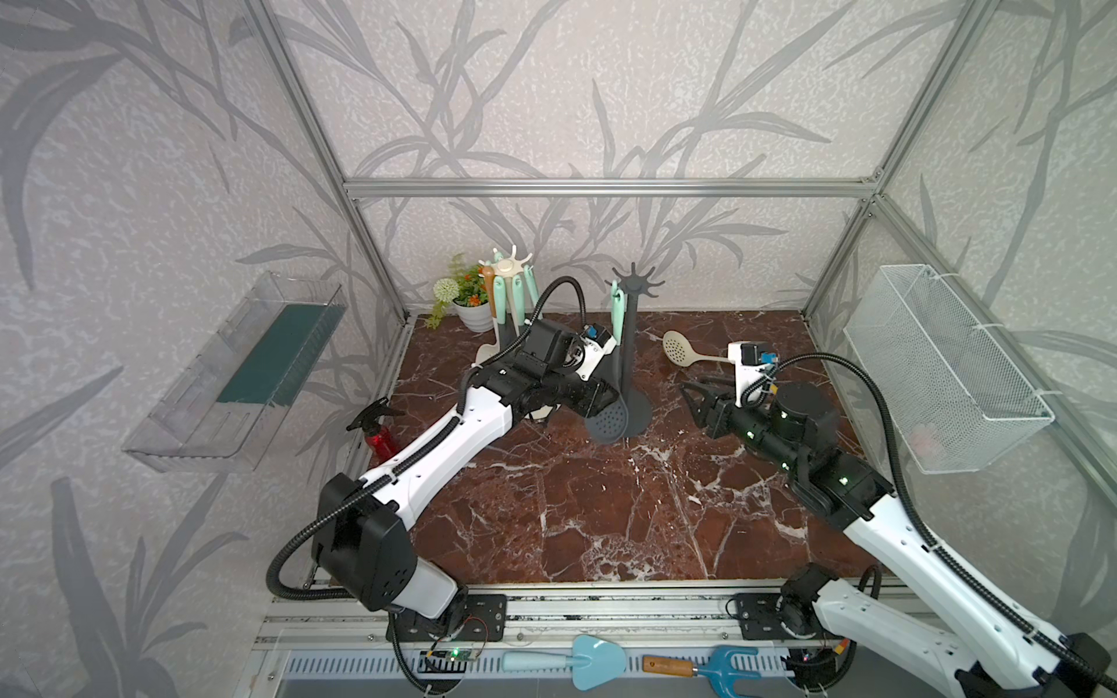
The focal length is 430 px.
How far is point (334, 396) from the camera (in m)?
0.964
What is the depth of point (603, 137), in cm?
89.9
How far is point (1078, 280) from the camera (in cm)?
59.2
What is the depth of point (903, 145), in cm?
87.4
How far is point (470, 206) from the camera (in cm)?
101.4
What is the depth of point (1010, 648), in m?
0.396
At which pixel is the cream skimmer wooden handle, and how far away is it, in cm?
(489, 271), 72.7 cm
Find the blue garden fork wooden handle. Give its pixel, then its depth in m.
(721, 655), 0.699 m
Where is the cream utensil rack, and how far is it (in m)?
(509, 267), 0.743 m
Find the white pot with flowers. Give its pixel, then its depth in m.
(471, 309), 1.097 m
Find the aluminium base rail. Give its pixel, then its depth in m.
(640, 614), 0.764 m
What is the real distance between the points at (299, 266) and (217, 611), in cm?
59.9
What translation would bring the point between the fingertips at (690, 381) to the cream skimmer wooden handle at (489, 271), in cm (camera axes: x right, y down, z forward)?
-33.6, -18.4, 2.4
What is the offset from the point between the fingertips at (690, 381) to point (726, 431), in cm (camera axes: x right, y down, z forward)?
3.8, 7.0, -6.6
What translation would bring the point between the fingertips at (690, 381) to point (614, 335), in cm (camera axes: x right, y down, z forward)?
-12.4, -7.5, 3.1
